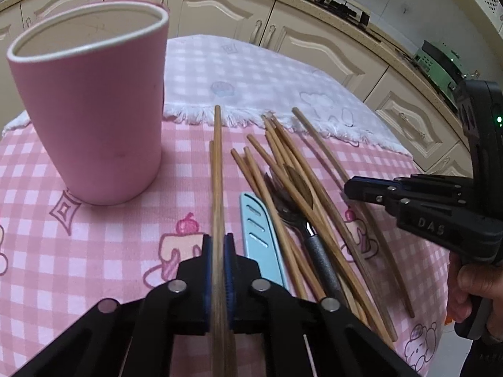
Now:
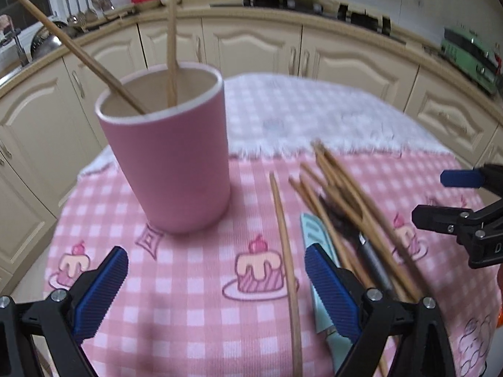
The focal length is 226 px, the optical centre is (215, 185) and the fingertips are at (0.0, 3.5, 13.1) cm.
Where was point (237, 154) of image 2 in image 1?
[175, 116]
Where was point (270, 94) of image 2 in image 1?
[224, 58]
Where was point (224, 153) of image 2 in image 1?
[157, 111]
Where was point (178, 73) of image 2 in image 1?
[116, 11]
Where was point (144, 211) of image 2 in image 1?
[60, 175]
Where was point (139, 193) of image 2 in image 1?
[52, 151]
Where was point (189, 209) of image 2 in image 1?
[107, 175]
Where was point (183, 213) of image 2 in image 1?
[101, 179]
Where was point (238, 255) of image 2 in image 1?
[164, 235]
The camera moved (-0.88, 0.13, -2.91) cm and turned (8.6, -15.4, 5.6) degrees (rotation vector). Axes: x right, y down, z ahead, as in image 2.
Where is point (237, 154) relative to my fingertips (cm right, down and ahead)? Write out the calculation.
Same point in image 1: (175, 116)
Lens distortion: small
Without the rotation = (175, 116) rotated by (-8.6, 15.4, -5.6) degrees = (232, 154)
Parallax in x = 232 − 237 = -5 px, too small to triangulate
Depth ≈ 22.8 cm
Right of the camera = (x − centre x) × depth / focal length = (237 − 215) × 22.8 / 226 = 2.2 cm
Down from the camera = (y − centre y) × depth / focal length = (154 − 185) × 22.8 / 226 = -3.1 cm
Offset = (right, down, depth) − fingertips = (2.2, -3.1, 22.8) − (0.0, 3.5, 13.1) = (2.2, -6.6, 9.7) cm
Is that point where the fingertips would close? no
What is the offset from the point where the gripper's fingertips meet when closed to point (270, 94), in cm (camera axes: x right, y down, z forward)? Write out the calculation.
Same point in image 1: (224, 58)
Lens distortion: too large to triangulate
Depth ≈ 31.0 cm
Right of the camera ≈ 8.1 cm
Down from the camera ≈ -13.4 cm
Offset = (right, down, depth) − fingertips = (8.1, -13.4, 31.0) − (0.0, 3.5, 13.1) = (8.1, -16.9, 17.9) cm
Is that point where the fingertips would close? no
